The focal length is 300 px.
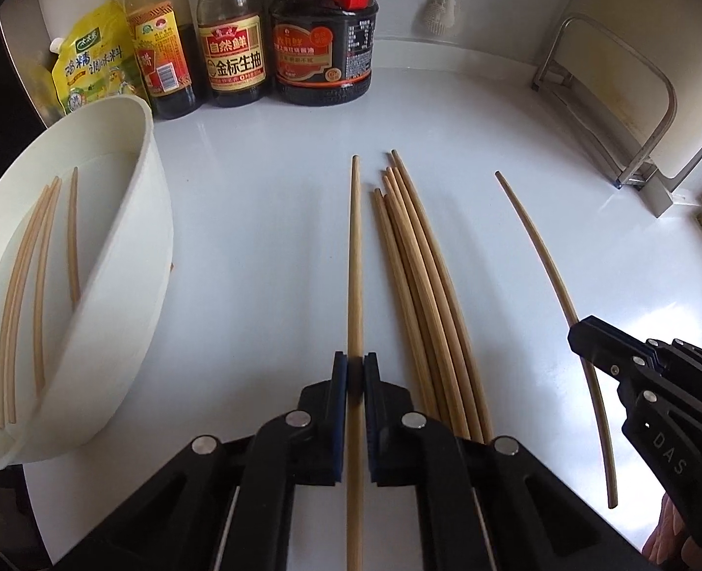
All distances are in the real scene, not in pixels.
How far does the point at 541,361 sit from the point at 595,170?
280mm

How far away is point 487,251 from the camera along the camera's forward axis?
0.194 metres

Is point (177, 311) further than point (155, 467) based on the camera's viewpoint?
Yes

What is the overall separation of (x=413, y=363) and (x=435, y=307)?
3.5 centimetres

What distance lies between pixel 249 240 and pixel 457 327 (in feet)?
0.464

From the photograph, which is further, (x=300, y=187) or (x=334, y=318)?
(x=300, y=187)

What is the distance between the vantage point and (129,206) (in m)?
0.099

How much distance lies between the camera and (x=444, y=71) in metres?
0.319

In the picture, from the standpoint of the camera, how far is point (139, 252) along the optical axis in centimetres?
11.4

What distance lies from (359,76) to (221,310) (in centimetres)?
24.3

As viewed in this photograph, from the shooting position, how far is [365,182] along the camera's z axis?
214 millimetres

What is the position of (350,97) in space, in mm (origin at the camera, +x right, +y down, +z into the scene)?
(-1, -186, 257)

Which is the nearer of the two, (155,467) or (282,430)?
(282,430)

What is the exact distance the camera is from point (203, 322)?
163 millimetres

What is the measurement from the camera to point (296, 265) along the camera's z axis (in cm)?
18.2

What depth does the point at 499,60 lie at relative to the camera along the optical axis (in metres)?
0.300

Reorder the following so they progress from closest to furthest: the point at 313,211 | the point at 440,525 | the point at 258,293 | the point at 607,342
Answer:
the point at 440,525 < the point at 607,342 < the point at 258,293 < the point at 313,211

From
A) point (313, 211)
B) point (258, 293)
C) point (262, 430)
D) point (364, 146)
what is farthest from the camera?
point (364, 146)

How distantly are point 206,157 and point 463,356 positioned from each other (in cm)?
25.0

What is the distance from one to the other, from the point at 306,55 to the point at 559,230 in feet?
0.875

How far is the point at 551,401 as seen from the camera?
0.494 feet

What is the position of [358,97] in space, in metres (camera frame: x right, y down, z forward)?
(0.007, -0.192, 0.265)

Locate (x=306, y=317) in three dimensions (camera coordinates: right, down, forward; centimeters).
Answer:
(-2.5, 1.8, 16.8)
